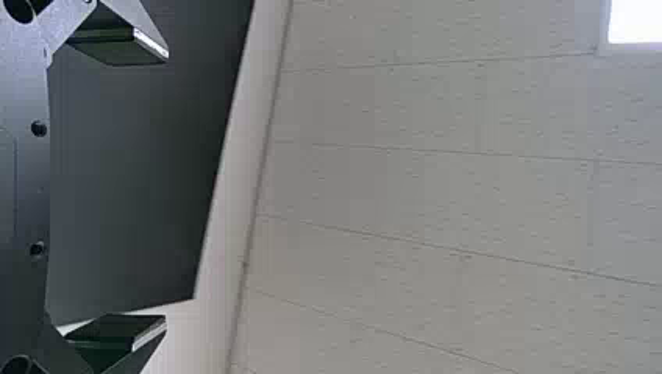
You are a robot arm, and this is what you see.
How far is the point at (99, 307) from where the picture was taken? Looks like 84.0 centimetres.
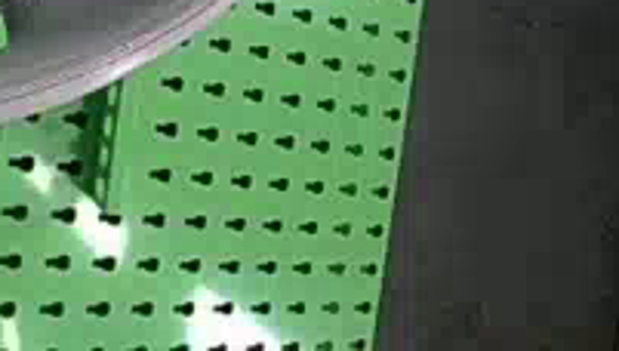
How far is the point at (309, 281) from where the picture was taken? Looks like 83.7 centimetres.
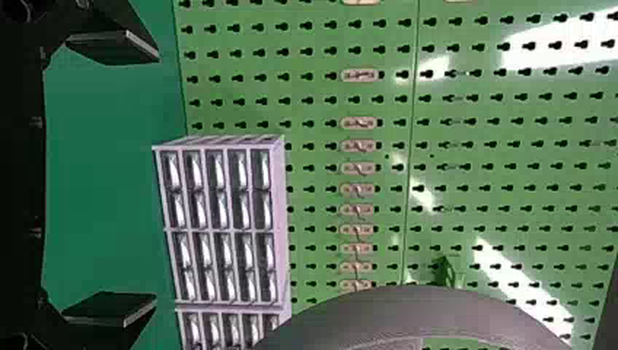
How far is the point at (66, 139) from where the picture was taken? Looks like 39.2 centimetres.
